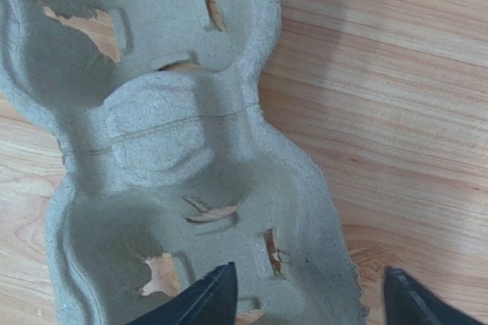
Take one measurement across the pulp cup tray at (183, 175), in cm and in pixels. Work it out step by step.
Physical size ≈ 9.1 cm
Edge pixels: (45, 219), (299, 148)
Size in pixels = sqrt((299 - 45)^2 + (219 - 148)^2) = 264 px
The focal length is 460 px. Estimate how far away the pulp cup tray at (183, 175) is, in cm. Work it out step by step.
Depth = focal length * physical size / size in pixels = 460 * 9.1 / 264 = 15.9 cm
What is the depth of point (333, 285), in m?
0.152
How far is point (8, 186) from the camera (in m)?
0.201
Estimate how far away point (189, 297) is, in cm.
11.5
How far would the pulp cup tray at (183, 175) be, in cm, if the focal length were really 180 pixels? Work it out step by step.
Depth = focal length * physical size / size in pixels = 180 * 9.1 / 264 = 6.2 cm
